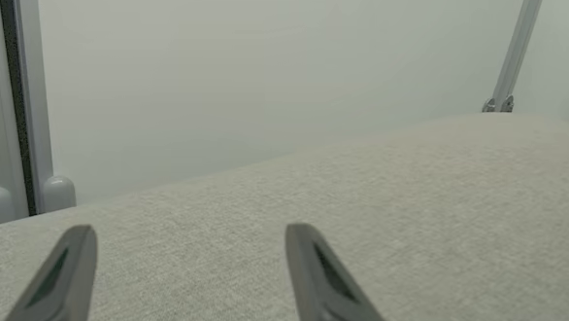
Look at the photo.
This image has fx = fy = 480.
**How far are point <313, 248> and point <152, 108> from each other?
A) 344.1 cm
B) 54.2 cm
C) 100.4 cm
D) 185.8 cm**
B

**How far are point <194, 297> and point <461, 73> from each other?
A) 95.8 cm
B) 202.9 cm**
A

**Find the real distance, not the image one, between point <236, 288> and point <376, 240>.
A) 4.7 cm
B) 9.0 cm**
B

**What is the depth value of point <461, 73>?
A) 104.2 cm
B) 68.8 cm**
A

